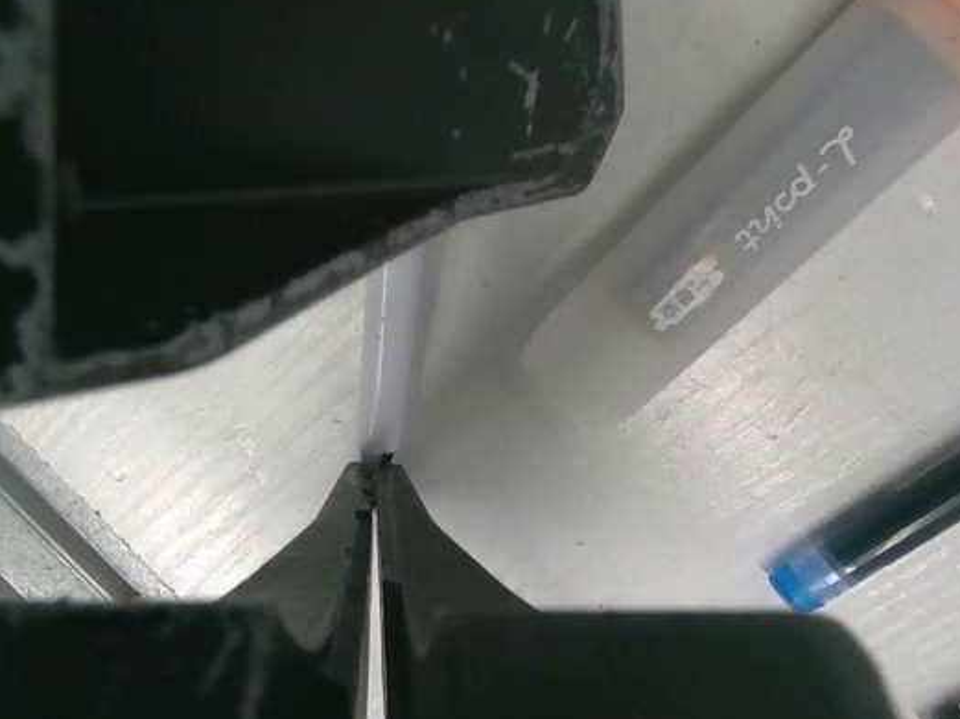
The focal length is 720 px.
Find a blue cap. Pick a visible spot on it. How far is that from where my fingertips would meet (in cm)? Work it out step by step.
Where the fingertips would meet: pixel (377, 481), depth ≈ 14.9 cm
Blue cap: pixel (806, 576), depth ≈ 13.4 cm
Forward = object depth - fingertip depth = 13.4 - 14.9 = -1.5 cm
Right of the fingertips ≈ 8.1 cm
Down from the fingertips ≈ 1.6 cm
Straight-line distance = sqrt(forward^2 + right^2 + down^2) = sqrt((-1.5)^2 + 8.1^2 + 1.6^2) = 8.4 cm
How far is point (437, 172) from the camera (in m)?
0.07
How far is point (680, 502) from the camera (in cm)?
14.1
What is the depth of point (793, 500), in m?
0.14
